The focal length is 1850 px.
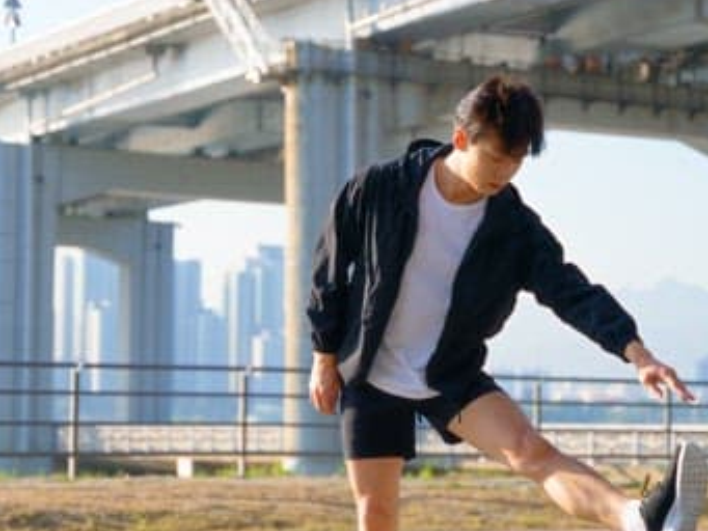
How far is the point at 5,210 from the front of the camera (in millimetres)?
47637

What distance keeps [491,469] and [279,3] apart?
12.0 meters

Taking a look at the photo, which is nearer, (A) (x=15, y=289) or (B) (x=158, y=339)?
(A) (x=15, y=289)

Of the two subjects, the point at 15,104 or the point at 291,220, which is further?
the point at 15,104

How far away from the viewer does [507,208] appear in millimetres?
5185

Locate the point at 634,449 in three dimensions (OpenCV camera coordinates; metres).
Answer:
(5.18, 3.40, 34.17)

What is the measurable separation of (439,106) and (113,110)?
30.5 ft

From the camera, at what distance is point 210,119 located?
48.5 meters

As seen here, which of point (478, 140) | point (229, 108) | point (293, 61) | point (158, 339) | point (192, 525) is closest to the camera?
point (478, 140)

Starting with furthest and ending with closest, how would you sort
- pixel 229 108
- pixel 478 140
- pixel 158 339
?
pixel 158 339 > pixel 229 108 > pixel 478 140

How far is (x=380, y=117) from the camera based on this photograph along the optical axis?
36.2 m

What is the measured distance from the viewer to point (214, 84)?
3903 centimetres

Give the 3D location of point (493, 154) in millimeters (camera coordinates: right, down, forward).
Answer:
(364, -291, 4833)

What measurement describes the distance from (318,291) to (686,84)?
36442 mm

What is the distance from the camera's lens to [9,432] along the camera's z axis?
46.9m

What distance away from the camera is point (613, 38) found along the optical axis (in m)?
37.0

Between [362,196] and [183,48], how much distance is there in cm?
3583

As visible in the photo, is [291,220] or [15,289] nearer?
[291,220]

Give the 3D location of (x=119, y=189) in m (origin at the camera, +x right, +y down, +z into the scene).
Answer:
(-6.14, -1.98, 48.27)

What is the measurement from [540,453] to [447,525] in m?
8.79

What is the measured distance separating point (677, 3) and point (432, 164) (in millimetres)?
30628

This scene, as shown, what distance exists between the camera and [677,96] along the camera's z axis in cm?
4015

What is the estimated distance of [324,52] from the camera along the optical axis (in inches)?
1392
